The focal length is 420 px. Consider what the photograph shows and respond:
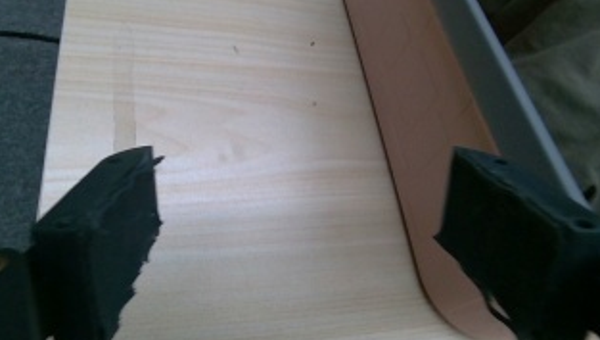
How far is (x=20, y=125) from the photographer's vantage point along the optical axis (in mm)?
775

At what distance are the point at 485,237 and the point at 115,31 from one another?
20.4 cm

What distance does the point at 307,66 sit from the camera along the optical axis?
0.243 metres

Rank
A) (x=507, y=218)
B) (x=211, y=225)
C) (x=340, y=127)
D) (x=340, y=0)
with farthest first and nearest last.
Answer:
(x=340, y=0) → (x=340, y=127) → (x=211, y=225) → (x=507, y=218)

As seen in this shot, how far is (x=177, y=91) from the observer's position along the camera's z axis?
0.205 metres

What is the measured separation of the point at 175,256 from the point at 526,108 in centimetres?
13.5

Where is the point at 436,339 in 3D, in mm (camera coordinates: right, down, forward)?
(57, 72, 184)

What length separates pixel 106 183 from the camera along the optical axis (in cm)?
7.6

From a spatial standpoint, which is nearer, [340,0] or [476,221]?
[476,221]

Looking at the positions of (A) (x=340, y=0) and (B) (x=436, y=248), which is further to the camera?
(A) (x=340, y=0)

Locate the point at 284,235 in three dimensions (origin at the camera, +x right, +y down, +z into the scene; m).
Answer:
(-0.007, 0.029, 0.186)

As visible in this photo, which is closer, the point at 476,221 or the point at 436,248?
the point at 476,221

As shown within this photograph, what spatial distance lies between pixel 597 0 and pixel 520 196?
0.159 meters

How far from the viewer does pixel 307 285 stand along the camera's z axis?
0.178 m

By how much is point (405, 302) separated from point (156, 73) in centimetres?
16.1

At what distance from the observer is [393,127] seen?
0.708 feet

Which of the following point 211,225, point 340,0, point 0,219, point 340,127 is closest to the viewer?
point 211,225

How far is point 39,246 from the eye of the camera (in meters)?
0.063

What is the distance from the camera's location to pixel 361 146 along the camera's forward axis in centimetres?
22.4

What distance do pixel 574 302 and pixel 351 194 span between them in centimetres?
13.7

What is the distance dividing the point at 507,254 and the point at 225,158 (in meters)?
0.138

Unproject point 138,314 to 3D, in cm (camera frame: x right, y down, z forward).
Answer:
(-6.0, 5.3, 15.2)

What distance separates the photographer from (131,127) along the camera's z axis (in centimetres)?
18.7
